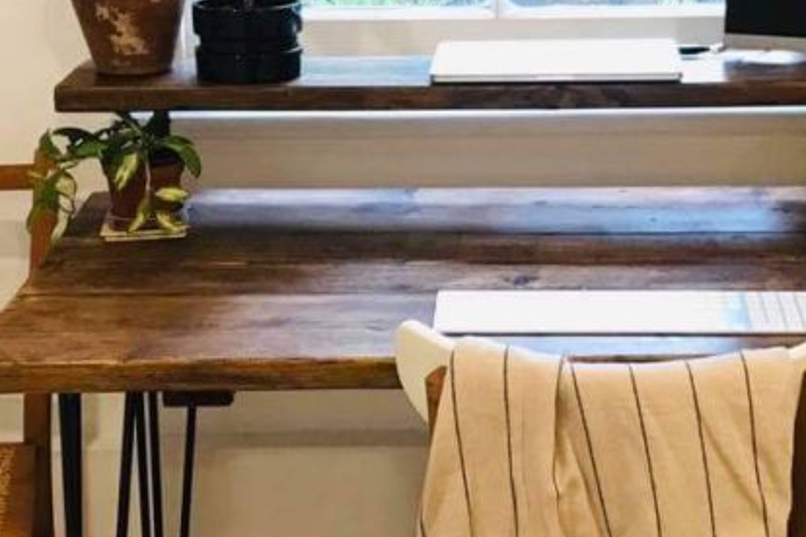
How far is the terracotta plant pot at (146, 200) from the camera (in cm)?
215.6
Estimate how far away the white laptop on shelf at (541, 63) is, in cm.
220.7
